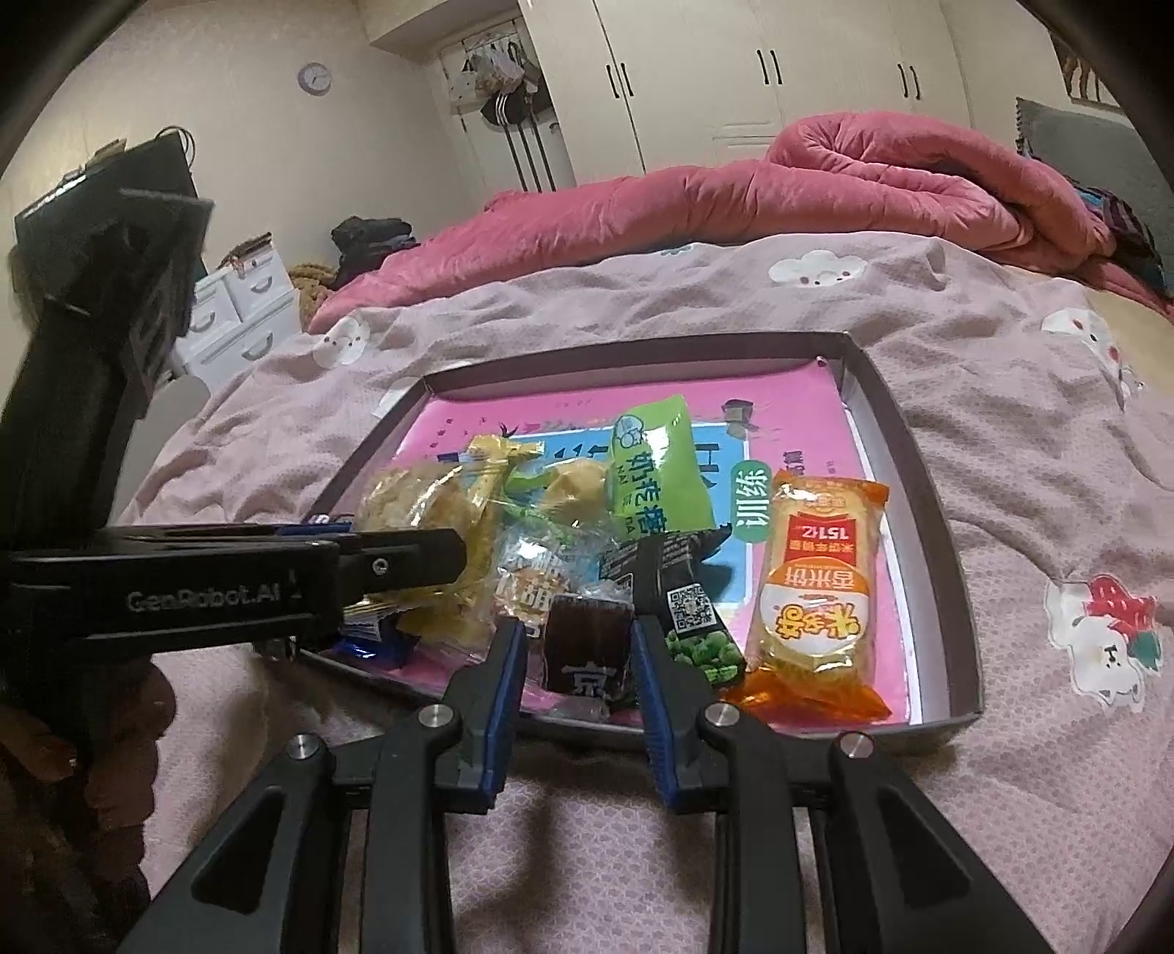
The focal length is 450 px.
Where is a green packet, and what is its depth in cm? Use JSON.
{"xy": [658, 488], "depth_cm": 18.0}
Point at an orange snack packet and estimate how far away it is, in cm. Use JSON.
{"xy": [808, 643], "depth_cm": 11.2}
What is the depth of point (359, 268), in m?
1.594
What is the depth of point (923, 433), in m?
0.179
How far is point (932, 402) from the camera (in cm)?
17.6
